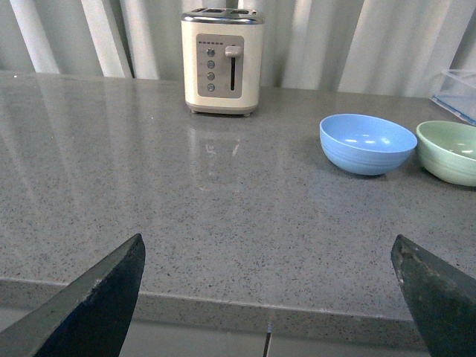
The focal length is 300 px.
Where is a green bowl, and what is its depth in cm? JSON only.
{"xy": [439, 160], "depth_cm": 39.6}
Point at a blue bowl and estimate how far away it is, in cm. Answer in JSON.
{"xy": [369, 135], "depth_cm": 47.7}
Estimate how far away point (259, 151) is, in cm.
48.3
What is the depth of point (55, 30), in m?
0.785
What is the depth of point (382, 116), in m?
0.657
